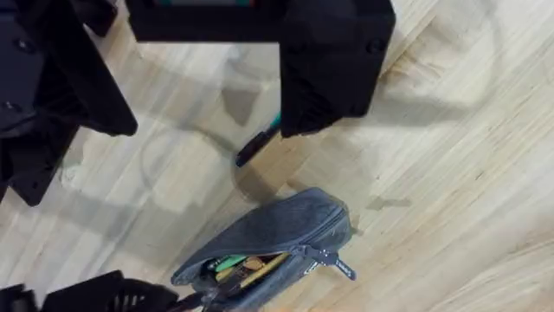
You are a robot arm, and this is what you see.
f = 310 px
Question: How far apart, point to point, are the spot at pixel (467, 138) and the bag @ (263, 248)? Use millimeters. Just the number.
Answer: 240

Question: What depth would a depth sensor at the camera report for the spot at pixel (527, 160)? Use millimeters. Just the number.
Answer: 316

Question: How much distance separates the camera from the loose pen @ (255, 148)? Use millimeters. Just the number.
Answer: 394

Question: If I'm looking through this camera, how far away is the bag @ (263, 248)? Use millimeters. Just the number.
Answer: 323

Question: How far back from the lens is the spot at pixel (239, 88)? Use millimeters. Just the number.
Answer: 392

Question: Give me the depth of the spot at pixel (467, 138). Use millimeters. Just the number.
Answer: 328

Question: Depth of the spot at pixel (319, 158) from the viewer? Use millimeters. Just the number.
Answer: 379

